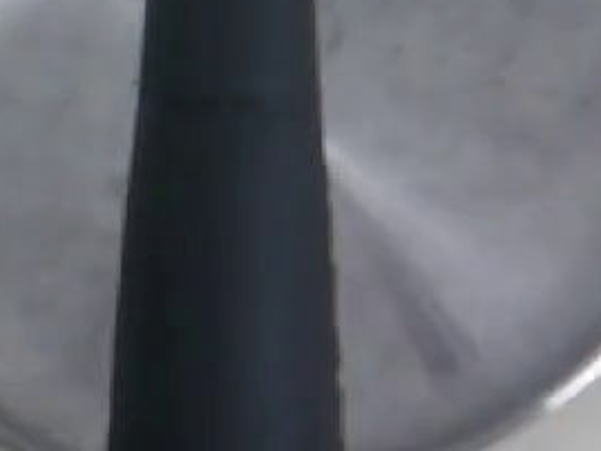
Is it point (x=544, y=400) or point (x=595, y=108) that's farther from the camera?
point (x=595, y=108)
What's the 3D distance point (x=552, y=208) to the silver plate at pixel (x=510, y=181) (meters)?
about 0.015 metres
What distance separates the silver plate at pixel (x=510, y=181) from the camera (meters)?
about 0.312 metres
Estimate how far from the lens point (x=186, y=438) is. [meters]
about 0.087 metres
Quick check: how far is point (x=412, y=246) from point (x=376, y=338) (meters)?
about 0.029 metres
Give me the depth of point (x=548, y=206). [meters]
about 0.305 metres
